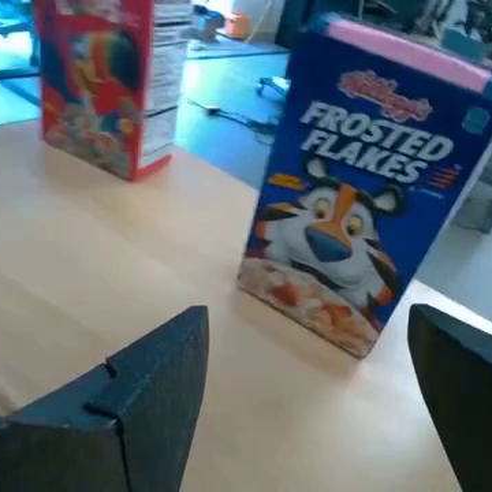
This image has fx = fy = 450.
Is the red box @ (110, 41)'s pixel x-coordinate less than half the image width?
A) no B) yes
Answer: B)
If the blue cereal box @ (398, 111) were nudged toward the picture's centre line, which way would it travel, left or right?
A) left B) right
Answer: A)
